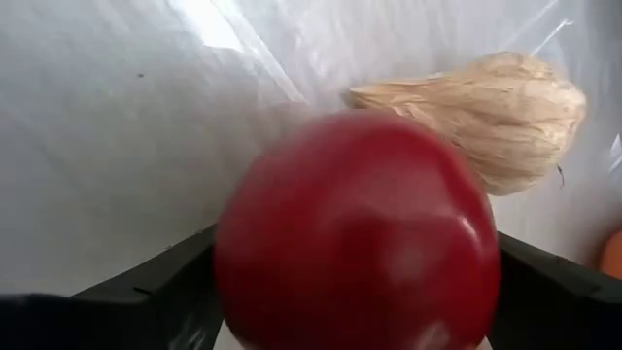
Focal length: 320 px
Seen from the camera, the point at (111, 128) lies at a depth of 9 cm.
From the point at (431, 135) to the point at (40, 41) it is 10 cm.
The camera sees the point at (40, 41) at a depth of 8 cm.
